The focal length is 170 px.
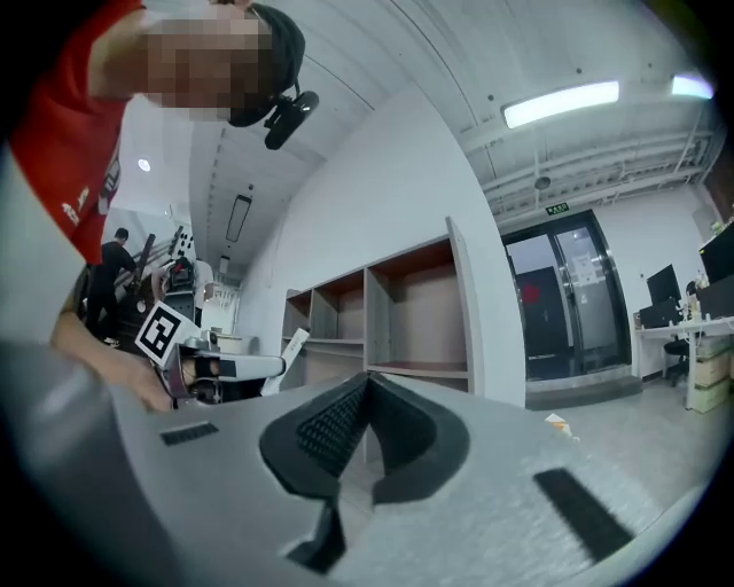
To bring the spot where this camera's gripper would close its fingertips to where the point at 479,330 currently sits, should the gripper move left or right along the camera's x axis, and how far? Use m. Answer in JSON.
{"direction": "right", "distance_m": 0.266}

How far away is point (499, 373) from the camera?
317 mm

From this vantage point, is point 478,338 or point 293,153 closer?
point 478,338

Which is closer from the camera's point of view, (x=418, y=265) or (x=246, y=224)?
(x=418, y=265)

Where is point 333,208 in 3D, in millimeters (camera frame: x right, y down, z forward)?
(-239, -547, 1092)

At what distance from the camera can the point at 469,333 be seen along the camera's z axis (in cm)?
27.5

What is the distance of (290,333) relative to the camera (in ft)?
2.869

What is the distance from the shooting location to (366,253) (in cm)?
73.5

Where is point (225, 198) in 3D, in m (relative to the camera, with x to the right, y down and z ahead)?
(-2.161, -1.361, 1.988)

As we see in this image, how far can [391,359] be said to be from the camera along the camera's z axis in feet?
1.619

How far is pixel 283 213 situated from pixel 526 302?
13.718ft

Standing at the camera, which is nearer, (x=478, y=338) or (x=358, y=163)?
(x=478, y=338)

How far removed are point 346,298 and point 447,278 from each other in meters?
0.430

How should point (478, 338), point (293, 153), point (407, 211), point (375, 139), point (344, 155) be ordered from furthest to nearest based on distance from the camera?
point (293, 153)
point (344, 155)
point (375, 139)
point (407, 211)
point (478, 338)

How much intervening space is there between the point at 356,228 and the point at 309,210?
2.848 feet

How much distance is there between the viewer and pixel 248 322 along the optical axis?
2428mm

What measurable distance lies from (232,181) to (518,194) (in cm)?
397.7

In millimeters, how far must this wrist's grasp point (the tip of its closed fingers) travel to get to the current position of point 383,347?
395

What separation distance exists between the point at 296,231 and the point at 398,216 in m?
1.230

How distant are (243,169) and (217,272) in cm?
369.3

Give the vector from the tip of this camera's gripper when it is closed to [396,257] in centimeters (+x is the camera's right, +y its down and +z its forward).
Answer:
(7.9, -13.6, 33.7)

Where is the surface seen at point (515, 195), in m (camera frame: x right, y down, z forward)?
(2.099, -1.337, 1.844)

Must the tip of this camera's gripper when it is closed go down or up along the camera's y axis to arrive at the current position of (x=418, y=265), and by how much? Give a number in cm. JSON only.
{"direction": "up", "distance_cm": 12.1}

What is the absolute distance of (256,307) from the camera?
6.981ft

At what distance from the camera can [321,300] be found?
0.715 meters

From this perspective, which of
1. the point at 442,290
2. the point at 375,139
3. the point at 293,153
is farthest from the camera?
the point at 293,153

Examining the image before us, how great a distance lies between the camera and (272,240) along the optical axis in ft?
7.602
